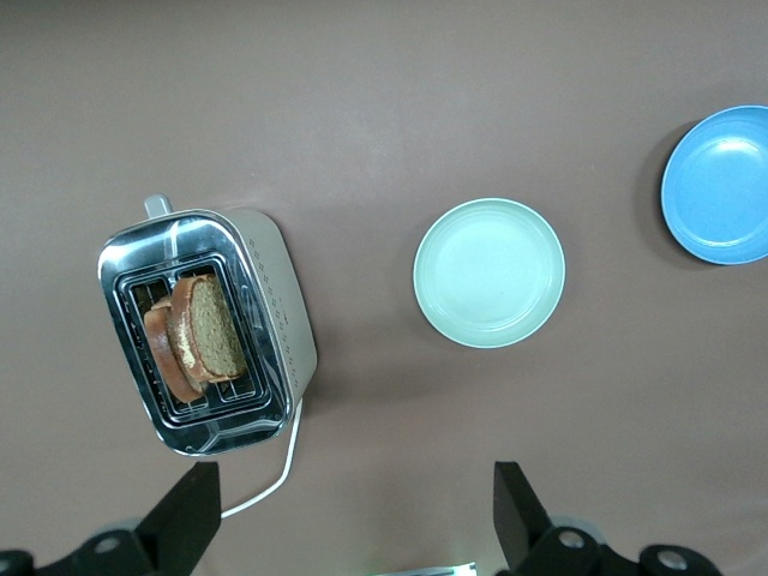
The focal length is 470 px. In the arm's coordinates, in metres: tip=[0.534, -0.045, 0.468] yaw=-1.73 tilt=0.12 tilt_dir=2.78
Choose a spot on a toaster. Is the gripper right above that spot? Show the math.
Toaster: pixel (235, 245)
Spot straight below the gripper: (388, 266)
Offset right in the picture ≈ -0.142 m
Offset up in the picture ≈ 0.051 m
Picture right, in the arm's axes = (cos(yaw), sin(yaw)) = (cos(-1.73), sin(-1.73)) = (-0.159, -0.987)
Picture up, in the arm's axes = (-sin(yaw), cos(yaw)) = (0.987, -0.159)
Move = offset right * picture right + offset up * picture up = -0.142 * (-0.159, -0.987) + 0.051 * (0.987, -0.159) = (0.073, 0.132) m
New position = tip + move = (0.534, -0.045) + (0.073, 0.132) = (0.607, 0.087) m
Length of the move = sqrt(0.073^2 + 0.132^2) = 0.151 m
Lined up (within 0.02 m)? 0.151 >= 0.02, so no
